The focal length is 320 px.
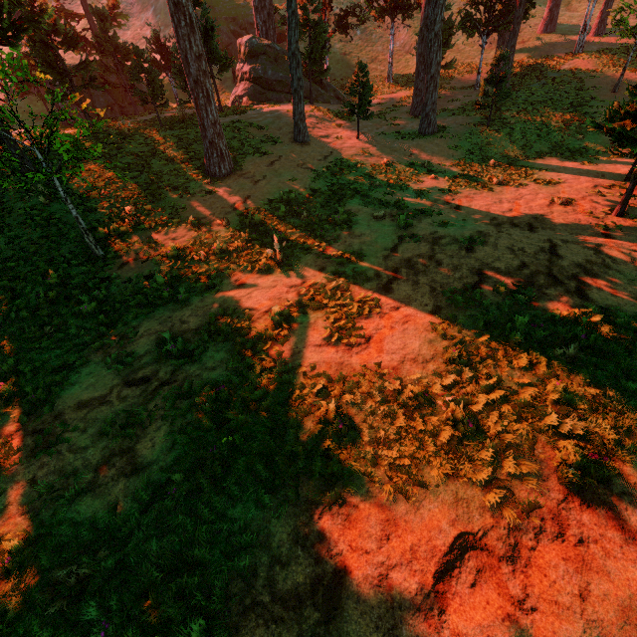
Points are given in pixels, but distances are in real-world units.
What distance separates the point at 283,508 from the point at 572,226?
12.4 meters

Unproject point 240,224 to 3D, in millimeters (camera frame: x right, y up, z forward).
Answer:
(-2936, 3535, 11969)

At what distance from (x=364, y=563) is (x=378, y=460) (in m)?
1.29

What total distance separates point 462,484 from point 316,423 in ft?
7.60

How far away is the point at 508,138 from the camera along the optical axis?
18500 mm

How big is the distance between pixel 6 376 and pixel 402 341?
29.6 feet

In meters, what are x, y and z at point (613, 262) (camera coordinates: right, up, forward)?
(7.66, 1.46, 8.27)

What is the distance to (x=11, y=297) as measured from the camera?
31.0ft

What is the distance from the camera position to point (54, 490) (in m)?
4.96

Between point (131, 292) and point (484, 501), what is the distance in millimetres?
9968

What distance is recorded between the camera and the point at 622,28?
27844 mm

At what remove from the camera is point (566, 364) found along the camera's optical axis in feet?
18.2

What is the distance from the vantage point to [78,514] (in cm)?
477

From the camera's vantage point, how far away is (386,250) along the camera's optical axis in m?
9.88

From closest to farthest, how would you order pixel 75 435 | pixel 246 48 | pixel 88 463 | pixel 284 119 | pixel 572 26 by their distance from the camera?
1. pixel 88 463
2. pixel 75 435
3. pixel 284 119
4. pixel 246 48
5. pixel 572 26

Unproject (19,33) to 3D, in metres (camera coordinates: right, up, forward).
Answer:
(-10.89, 10.38, 11.59)

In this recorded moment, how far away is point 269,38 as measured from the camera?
25531 millimetres

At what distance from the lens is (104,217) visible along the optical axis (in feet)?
40.1

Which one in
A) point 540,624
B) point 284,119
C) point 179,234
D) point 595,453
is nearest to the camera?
point 540,624

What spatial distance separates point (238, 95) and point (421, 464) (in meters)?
30.3

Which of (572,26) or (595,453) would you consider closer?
(595,453)

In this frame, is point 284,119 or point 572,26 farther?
point 572,26

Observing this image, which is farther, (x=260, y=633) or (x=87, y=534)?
(x=87, y=534)
